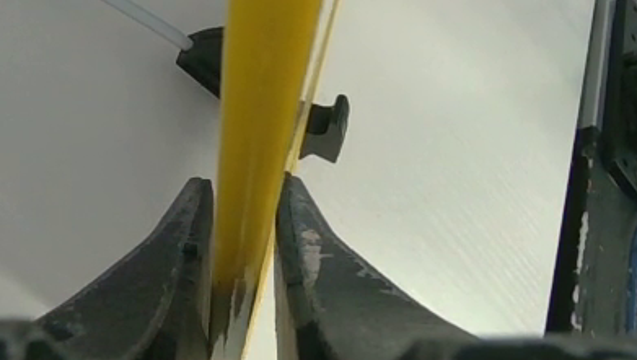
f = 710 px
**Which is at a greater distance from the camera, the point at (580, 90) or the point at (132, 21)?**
The point at (580, 90)

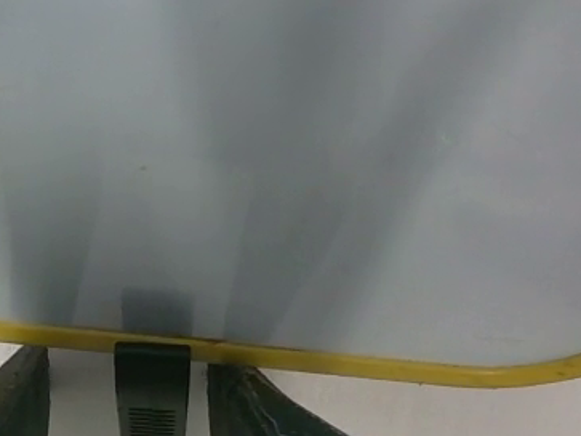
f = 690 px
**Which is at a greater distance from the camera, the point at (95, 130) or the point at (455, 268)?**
The point at (455, 268)

